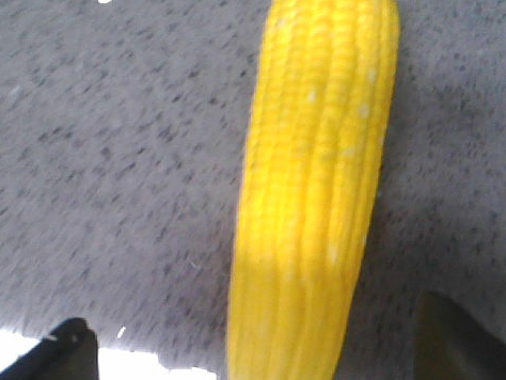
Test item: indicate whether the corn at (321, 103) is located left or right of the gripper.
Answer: right
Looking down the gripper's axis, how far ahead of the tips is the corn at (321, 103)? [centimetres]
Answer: 8.2 centimetres
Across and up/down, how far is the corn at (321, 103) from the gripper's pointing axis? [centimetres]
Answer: 2.0 centimetres to the right, 4.2 centimetres up
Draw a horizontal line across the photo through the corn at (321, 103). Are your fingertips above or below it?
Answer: below
